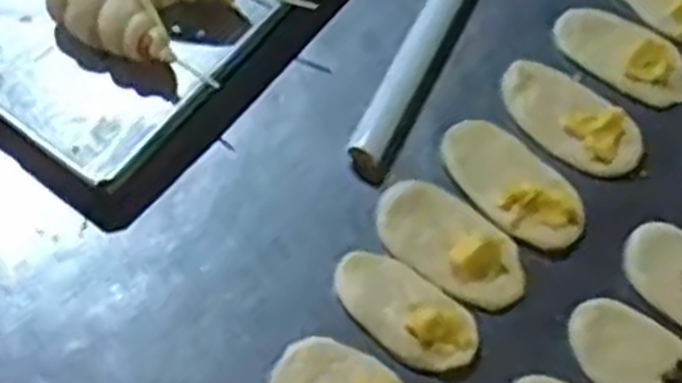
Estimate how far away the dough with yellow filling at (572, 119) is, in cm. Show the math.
Edge pixels: (502, 77), (641, 166)
Real size ≈ 10.8 cm
Size in the image = √((641 - 502)² + (166 - 77)²) = 165 px
Focal length ≈ 960 px
Distance = focal length · real size / size in the image = 960 · 10.8 / 165 = 62.8 cm
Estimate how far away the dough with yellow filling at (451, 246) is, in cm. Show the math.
Edge pixels: (380, 195), (524, 293)
Real size ≈ 10.5 cm
Size in the image = √((524 - 380)² + (293 - 195)²) = 174 px
Distance = focal length · real size / size in the image = 960 · 10.5 / 174 = 57.9 cm
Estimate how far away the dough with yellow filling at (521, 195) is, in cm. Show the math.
Edge pixels: (447, 131), (578, 241)
Real size ≈ 10.8 cm
Size in the image = √((578 - 447)² + (241 - 131)²) = 171 px
Distance = focal length · real size / size in the image = 960 · 10.8 / 171 = 60.6 cm
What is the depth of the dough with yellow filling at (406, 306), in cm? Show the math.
Edge pixels: (336, 266), (473, 362)
Real size ≈ 9.9 cm
Size in the image = √((473 - 336)² + (362 - 266)²) = 167 px
Distance = focal length · real size / size in the image = 960 · 9.9 / 167 = 56.9 cm
